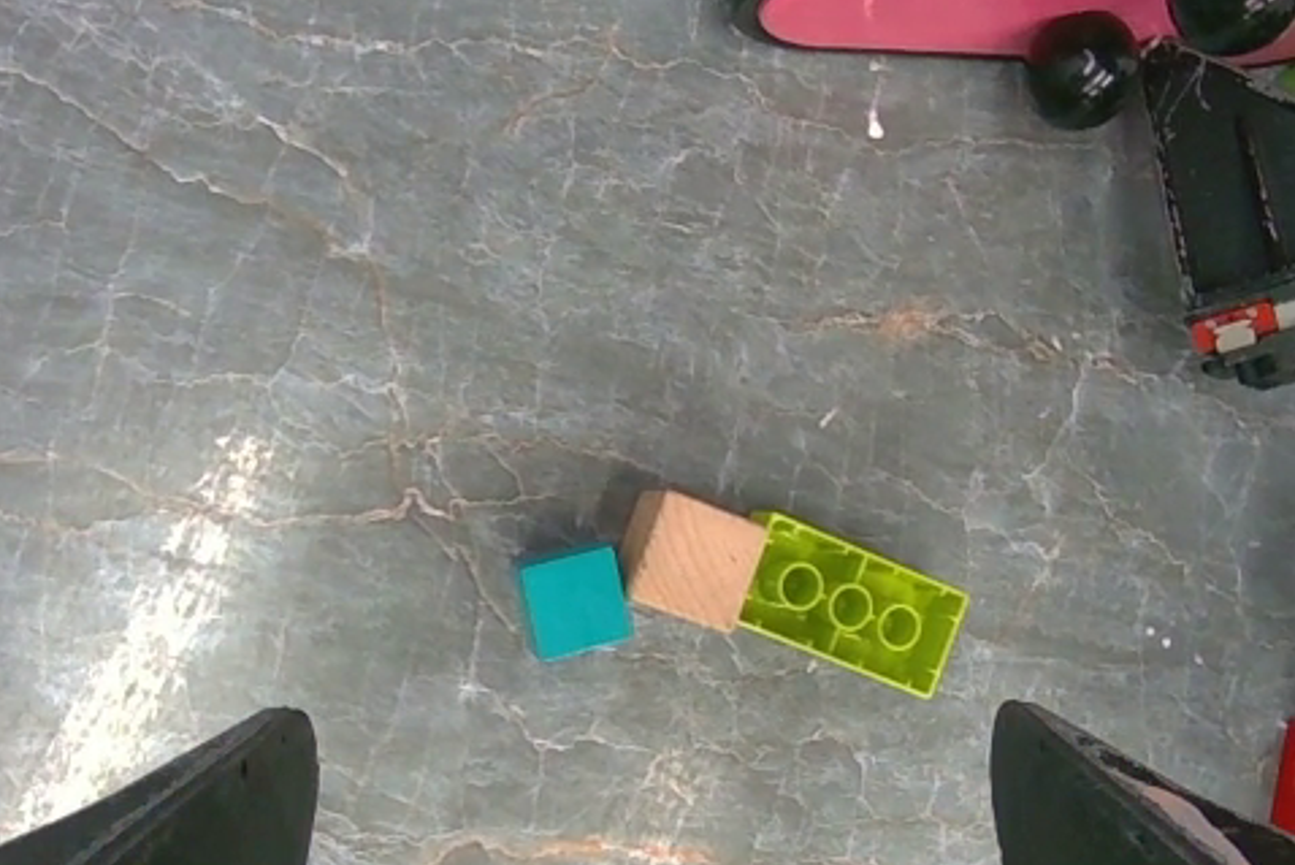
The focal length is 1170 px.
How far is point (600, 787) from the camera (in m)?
0.33
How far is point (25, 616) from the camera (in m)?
0.29
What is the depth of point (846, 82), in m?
0.34
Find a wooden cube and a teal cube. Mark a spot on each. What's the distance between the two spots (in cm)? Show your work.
Wooden cube: pixel (689, 546), depth ≈ 30.3 cm
Teal cube: pixel (570, 581), depth ≈ 30.0 cm
Difference in the image plane ≈ 3.2 cm
Depth difference = 30.3 - 30.0 = 0.3 cm
Distance = √(difference in the image plane² + depth difference²) = √(3.2² + 0.3²) = 3.2 cm
